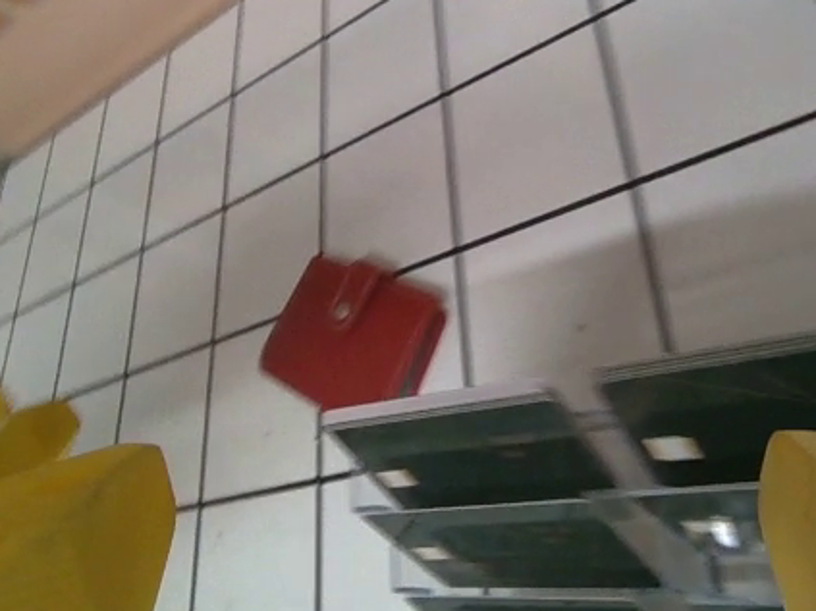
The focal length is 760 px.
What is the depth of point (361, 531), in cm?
37.0
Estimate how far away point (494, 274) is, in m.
0.38
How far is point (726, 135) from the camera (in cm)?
32.6
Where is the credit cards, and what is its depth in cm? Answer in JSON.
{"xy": [543, 467], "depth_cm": 22.3}
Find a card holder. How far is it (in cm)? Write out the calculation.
Position in the image: (353, 330)
Opposite edges: (324, 408), (385, 267)
Size in pixels = √((385 - 324)² + (408 - 267)²) = 154 px
Physical size ≈ 7.9 cm
Depth = focal length × physical size / size in pixels = 760 × 7.9 / 154 = 39.0 cm
